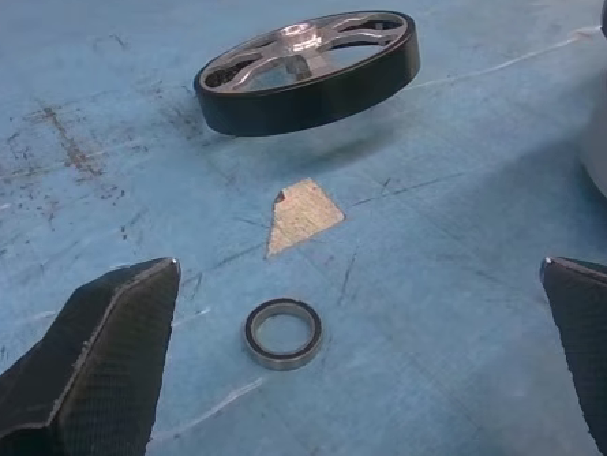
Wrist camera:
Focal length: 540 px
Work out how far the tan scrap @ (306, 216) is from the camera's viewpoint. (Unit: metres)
0.17 metres.

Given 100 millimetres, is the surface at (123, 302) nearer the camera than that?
Yes.

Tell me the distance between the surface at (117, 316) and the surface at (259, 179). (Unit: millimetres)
114 millimetres.

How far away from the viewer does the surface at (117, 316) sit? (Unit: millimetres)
76 millimetres.

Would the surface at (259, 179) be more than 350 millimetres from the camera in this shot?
No.

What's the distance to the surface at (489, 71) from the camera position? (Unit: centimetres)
24 centimetres.

